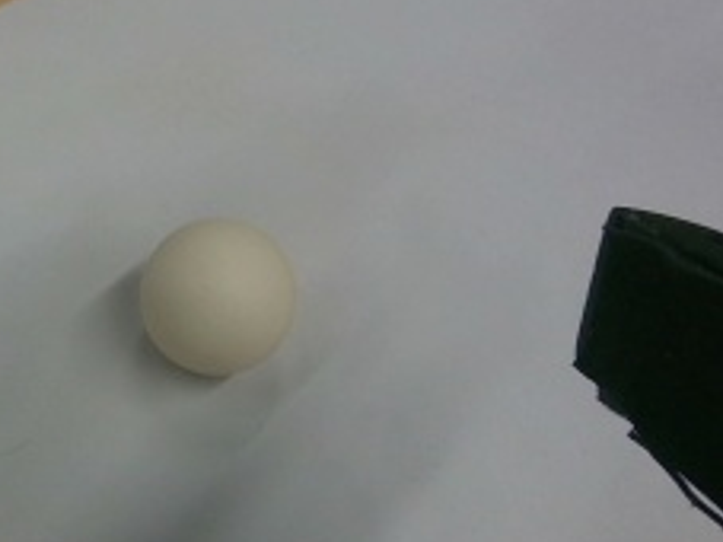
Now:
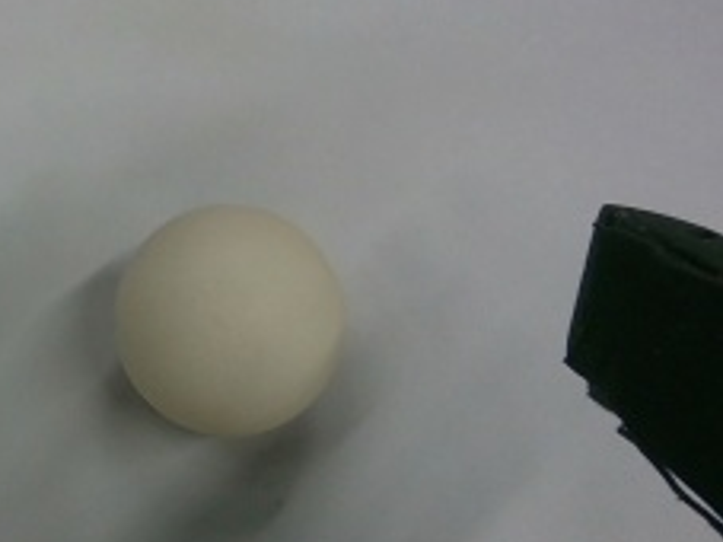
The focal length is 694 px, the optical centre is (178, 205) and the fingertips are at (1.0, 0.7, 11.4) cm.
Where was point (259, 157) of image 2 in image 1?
[241, 190]
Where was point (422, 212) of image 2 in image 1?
[372, 228]
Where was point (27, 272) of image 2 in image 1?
[70, 278]
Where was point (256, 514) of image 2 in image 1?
[243, 433]
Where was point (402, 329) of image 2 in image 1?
[351, 314]
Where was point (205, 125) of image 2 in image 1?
[199, 168]
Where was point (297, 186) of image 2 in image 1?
[271, 211]
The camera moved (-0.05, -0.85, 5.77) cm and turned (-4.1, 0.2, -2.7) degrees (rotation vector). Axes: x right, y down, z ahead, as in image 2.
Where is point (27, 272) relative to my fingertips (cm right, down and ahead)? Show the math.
Match in image 1: (70, 278)
Lens distortion: small
Without the rotation = (70, 278) rotated by (4.1, -0.2, 2.7) degrees = (66, 223)
Shift in y = 223 - 272 = -49 px
Pixels from centre = 223 - 205 = 18 px
Depth = (focal length × move down - pixels from centre × move ahead) / shift = (694 × (-0.85) - 18 × 5.77) / (-49) = (-589.9 - 103.86) / (-49) = -693.76 / (-49) = 14.2 cm
Right of the camera = (x - centre x) × depth / focal length = (27 - 178) × 14.2 / 694 = -3.1 cm
Down from the camera = (y - centre y) × depth / focal length = (272 - 205) × 14.2 / 694 = 1.4 cm
From the fingertips = (right, down, depth) - fingertips = (-3.1, 1.4, 14.2) - (1.0, 0.7, 11.4) = (-4.1, 0.7, 2.8) cm
Between the fingers? no
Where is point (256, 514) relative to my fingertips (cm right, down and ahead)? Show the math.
Match in image 1: (243, 433)
Lens distortion: small
Without the rotation = (243, 433) rotated by (4.1, -0.2, 2.7) degrees = (230, 382)
Shift in y = 382 - 514 = -132 px
Pixels from centre = 382 - 205 = 177 px
Depth = (focal length × move down - pixels from centre × move ahead) / shift = (694 × (-0.85) - 177 × 5.77) / (-132) = (-589.9 - 1021.29) / (-132) = -1611.19 / (-132) = 12.2 cm
Right of the camera = (x - centre x) × depth / focal length = (256 - 178) × 12.2 / 694 = 1.4 cm
Down from the camera = (y - centre y) × depth / focal length = (514 - 205) × 12.2 / 694 = 5.4 cm
From the fingertips = (right, down, depth) - fingertips = (1.4, 5.4, 12.2) - (1.0, 0.7, 11.4) = (0.4, 4.7, 0.8) cm
Between the fingers? no
